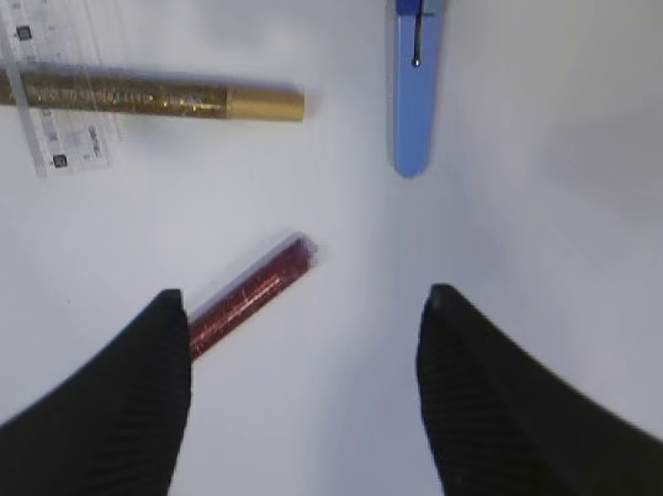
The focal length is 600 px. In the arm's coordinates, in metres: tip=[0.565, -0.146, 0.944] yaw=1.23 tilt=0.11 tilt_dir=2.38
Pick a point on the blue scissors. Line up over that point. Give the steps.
Blue scissors: at (413, 27)
Spot straight below the gripper: (278, 125)
Gap right in the picture: about 0.056 m
Gap up in the picture: about 0.042 m
Picture right, in the arm's axes = (cos(yaw), sin(yaw)) = (cos(1.23), sin(1.23)) = (0.334, 0.942)
Picture up, in the arm's axes = (-sin(yaw), cos(yaw)) = (-0.942, 0.334)
Move = gap right * picture right + gap up * picture up = 0.056 * (0.334, 0.942) + 0.042 * (-0.942, 0.334) = (-0.021, 0.067) m
New position = tip + move = (0.565, -0.146) + (-0.021, 0.067) = (0.544, -0.079) m
Length of the move = sqrt((-0.021)^2 + 0.067^2) = 0.070 m
Lined up before the move (within 0.02 m)? 0.070 >= 0.02, so no
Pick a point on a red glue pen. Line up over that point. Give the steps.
Red glue pen: at (249, 299)
Spot straight below the gripper: (278, 125)
Gap right in the picture: about -0.014 m
Gap up in the picture: about -0.076 m
Picture right, in the arm's axes = (cos(yaw), sin(yaw)) = (cos(1.23), sin(1.23)) = (0.334, 0.942)
Picture up, in the arm's axes = (-sin(yaw), cos(yaw)) = (-0.942, 0.334)
Move = gap right * picture right + gap up * picture up = -0.014 * (0.334, 0.942) + (-0.076) * (-0.942, 0.334) = (0.067, -0.039) m
New position = tip + move = (0.565, -0.146) + (0.067, -0.039) = (0.632, -0.185) m
Length of the move = sqrt(0.067^2 + (-0.039)^2) = 0.078 m
Lined up before the move (within 0.02 m)? 0.078 >= 0.02, so no
